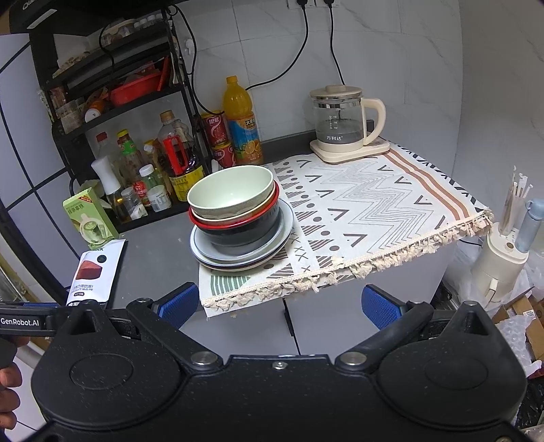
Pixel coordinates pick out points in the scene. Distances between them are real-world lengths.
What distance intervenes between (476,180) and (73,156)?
1645mm

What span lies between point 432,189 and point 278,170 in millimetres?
419

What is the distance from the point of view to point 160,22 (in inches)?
15.52

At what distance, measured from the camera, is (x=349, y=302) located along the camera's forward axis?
1.828 ft

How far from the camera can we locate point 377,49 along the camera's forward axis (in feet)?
2.207

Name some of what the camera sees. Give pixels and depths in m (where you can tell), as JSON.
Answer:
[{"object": "patterned cloth", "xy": [367, 211], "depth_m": 0.509}, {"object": "white appliance", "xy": [500, 265]}, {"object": "orange juice bottle", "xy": [242, 126], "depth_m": 0.661}, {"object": "pale green bowl", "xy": [231, 190], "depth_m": 0.489}, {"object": "glass kettle", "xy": [343, 122]}, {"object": "red-rimmed black bowl", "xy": [245, 231], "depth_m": 0.400}]

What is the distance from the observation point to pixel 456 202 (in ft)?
1.565

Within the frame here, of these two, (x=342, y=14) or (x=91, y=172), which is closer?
(x=342, y=14)

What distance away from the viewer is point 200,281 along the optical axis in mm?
434

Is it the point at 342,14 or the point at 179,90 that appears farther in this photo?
the point at 342,14

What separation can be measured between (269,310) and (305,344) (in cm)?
22.9

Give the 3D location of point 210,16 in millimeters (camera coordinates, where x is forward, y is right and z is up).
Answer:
(513, -195, 586)

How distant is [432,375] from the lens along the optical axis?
0.144ft

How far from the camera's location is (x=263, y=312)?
0.492 metres

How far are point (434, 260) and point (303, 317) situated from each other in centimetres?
37.6

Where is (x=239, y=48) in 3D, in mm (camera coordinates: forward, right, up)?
(597, -114, 510)

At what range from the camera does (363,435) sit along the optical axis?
1.29 inches

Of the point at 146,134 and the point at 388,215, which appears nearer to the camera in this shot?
the point at 388,215
